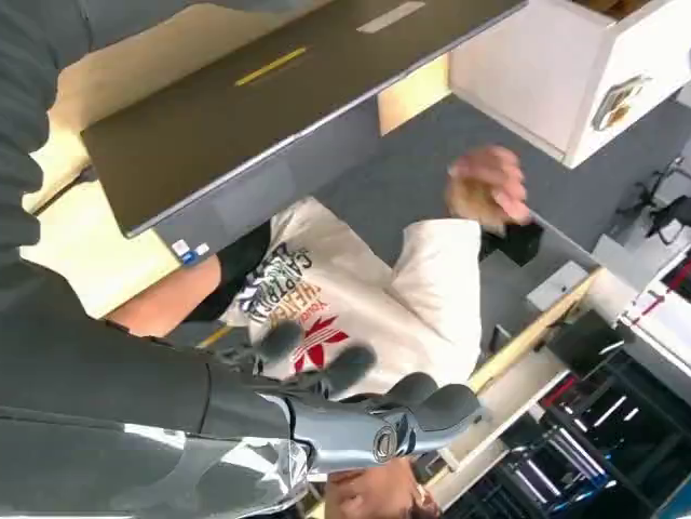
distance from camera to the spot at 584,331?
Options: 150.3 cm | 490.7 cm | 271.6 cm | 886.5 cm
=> 271.6 cm
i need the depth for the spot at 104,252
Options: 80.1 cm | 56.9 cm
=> 56.9 cm
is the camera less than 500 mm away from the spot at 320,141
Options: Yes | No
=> No
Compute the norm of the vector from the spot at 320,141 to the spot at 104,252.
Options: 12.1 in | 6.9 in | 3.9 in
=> 12.1 in
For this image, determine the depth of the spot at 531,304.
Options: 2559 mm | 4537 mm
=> 2559 mm
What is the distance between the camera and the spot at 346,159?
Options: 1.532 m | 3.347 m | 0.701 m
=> 0.701 m
